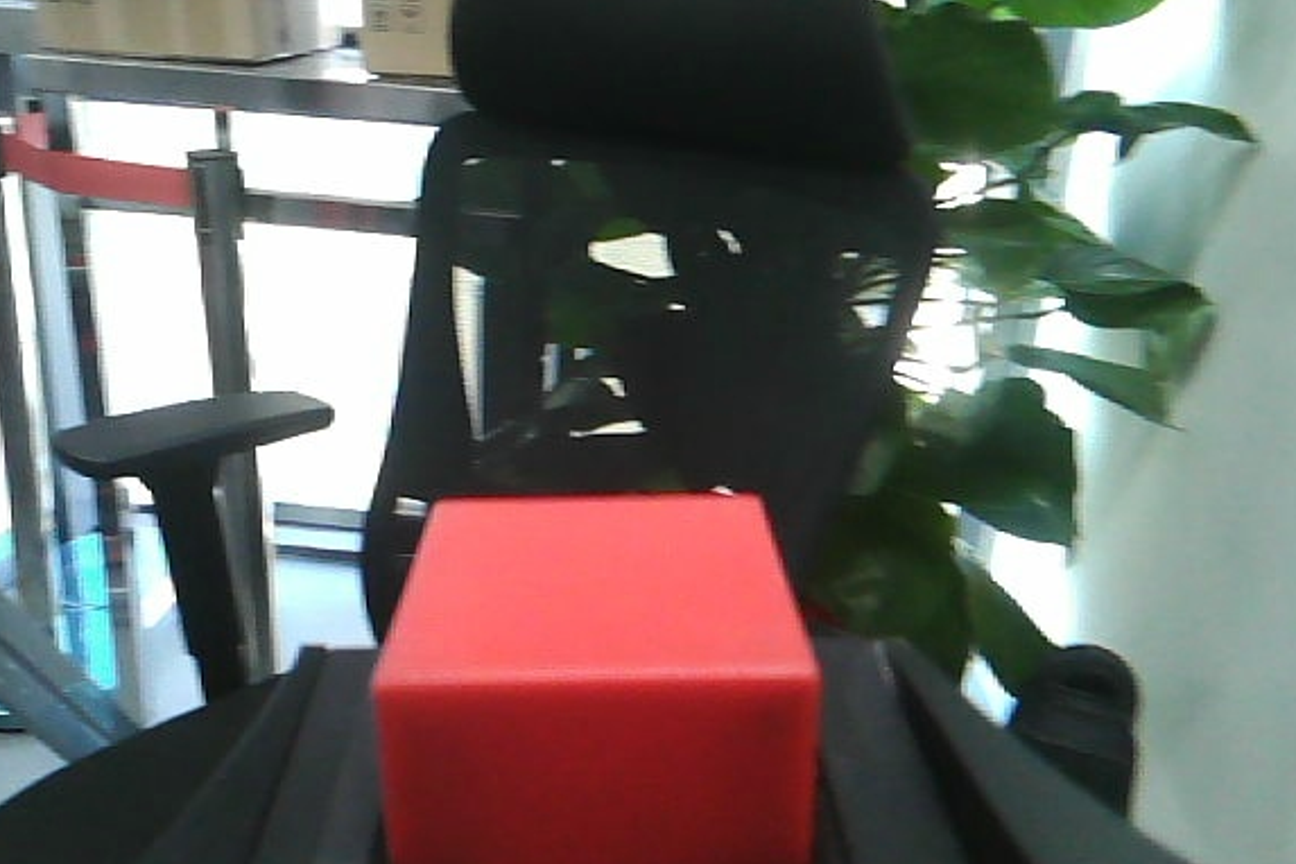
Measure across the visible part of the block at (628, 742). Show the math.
Actual size ~ 3.5 cm
Edges: (378, 742), (817, 742)
Apparent size = 817 - 378 = 439 px
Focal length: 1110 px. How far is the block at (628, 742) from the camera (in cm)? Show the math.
Distance from the camera = focal length * actual size / apparent size = 1110 * 3.5 / 439 = 8.8 cm
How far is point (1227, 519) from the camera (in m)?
1.100
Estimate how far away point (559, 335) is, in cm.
99.3
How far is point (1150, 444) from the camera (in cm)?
128.3
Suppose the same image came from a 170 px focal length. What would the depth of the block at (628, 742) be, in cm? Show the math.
Distance from the camera = focal length * actual size / apparent size = 170 * 3.5 / 439 = 1.4 cm
